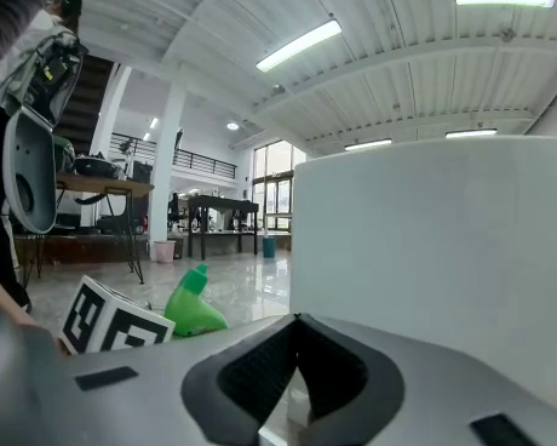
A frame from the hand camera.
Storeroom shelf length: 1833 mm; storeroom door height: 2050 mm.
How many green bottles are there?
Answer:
One.
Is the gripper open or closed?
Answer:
It looks closed.
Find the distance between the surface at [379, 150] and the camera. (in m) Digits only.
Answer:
0.24
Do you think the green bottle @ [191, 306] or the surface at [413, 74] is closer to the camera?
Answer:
green bottle @ [191, 306]
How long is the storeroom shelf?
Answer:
The storeroom shelf is 1833 mm long.
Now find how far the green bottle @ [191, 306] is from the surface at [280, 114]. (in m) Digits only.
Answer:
4.35
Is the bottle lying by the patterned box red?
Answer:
No, it's green.
